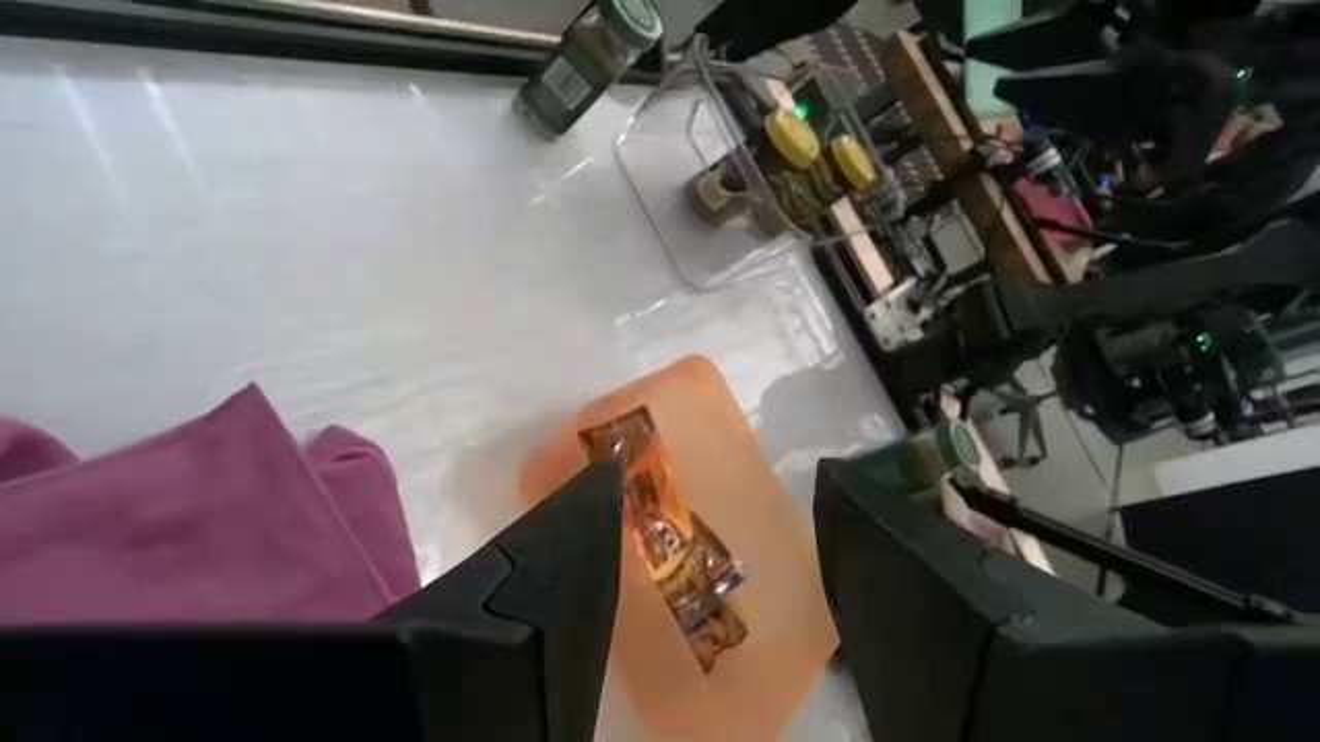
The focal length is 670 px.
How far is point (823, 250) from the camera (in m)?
0.71
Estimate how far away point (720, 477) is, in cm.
40.5
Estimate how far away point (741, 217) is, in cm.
62.6
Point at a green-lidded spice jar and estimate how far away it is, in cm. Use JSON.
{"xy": [937, 454], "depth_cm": 50.8}
